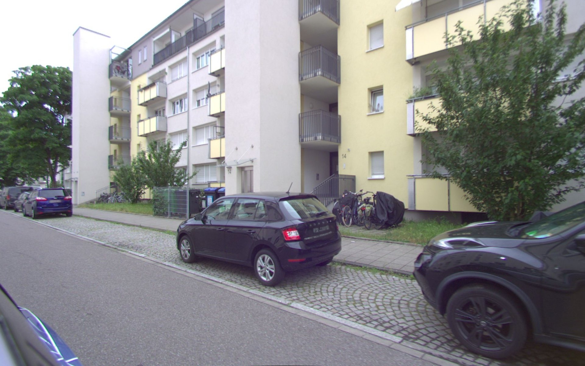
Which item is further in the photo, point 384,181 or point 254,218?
point 384,181

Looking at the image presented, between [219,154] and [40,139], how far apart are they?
98.7 feet

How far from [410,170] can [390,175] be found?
851 mm

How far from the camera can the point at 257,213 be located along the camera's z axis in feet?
17.3

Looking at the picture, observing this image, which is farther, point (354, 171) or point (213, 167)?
point (213, 167)

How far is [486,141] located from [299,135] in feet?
25.8

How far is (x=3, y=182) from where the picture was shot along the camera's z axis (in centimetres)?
5980

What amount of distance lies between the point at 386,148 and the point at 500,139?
5.73 meters

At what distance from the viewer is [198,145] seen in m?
22.2

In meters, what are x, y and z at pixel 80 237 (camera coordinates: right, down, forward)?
(-6.76, 1.75, 9.90)

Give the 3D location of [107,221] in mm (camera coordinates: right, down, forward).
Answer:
(-8522, 1817, 14376)

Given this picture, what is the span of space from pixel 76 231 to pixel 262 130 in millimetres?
8037

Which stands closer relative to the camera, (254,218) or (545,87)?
(254,218)

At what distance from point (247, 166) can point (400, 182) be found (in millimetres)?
6429

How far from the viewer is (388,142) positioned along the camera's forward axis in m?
12.8

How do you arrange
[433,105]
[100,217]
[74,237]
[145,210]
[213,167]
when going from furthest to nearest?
1. [213,167]
2. [145,210]
3. [100,217]
4. [74,237]
5. [433,105]

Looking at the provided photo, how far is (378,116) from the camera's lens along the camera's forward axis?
516 inches

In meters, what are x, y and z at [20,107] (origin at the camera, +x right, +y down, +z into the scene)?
(-31.19, -8.46, 35.49)

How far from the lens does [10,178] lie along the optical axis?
56.5 metres

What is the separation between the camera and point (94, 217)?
657 inches

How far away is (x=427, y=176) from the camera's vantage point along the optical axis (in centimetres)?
1096

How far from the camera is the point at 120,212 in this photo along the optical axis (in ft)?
60.8

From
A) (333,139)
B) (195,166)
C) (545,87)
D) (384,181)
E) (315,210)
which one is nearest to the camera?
(315,210)
